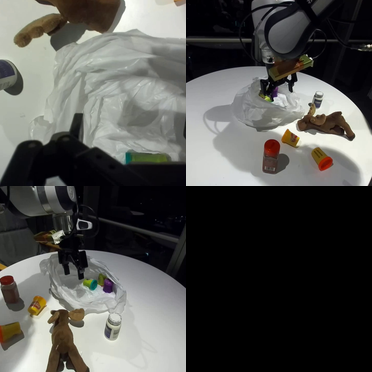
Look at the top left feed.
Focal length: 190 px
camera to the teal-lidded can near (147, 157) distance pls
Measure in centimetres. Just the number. 26.3
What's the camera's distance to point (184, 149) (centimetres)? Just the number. 25.8
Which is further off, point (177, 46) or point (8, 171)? point (177, 46)
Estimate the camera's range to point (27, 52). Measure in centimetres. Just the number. 29.6
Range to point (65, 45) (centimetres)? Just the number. 27.3
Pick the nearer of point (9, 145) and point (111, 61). point (111, 61)
